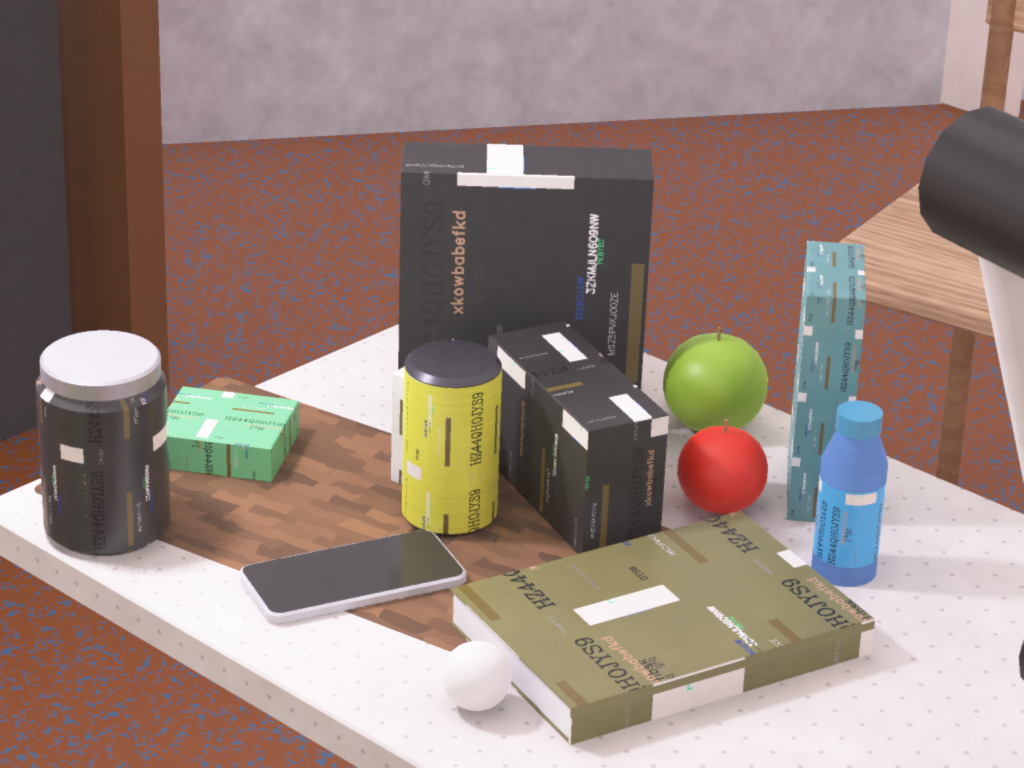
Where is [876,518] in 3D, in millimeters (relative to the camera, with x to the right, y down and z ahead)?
(242, 89, 1809)

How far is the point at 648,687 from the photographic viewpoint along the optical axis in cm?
166.5

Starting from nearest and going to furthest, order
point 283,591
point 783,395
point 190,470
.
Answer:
point 283,591
point 190,470
point 783,395

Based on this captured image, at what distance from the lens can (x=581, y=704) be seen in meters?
1.644

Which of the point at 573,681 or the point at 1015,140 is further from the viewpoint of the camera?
the point at 573,681

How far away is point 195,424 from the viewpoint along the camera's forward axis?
1.939 meters

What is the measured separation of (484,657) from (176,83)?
107.21 inches

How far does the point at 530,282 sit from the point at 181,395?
267 mm

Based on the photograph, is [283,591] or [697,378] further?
[697,378]

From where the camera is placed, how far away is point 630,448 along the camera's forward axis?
1823 millimetres

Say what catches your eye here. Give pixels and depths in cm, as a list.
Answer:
- can [451, 437]: 182.6 cm

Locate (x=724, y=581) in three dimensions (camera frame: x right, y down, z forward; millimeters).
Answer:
(139, 129, 1776)

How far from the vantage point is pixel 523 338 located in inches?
75.53

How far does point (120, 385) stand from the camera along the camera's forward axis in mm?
1771

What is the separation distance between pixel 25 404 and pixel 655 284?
95.8cm

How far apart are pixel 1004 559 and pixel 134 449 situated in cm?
59.5

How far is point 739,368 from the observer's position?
1974mm

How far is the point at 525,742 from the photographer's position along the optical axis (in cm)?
165.3
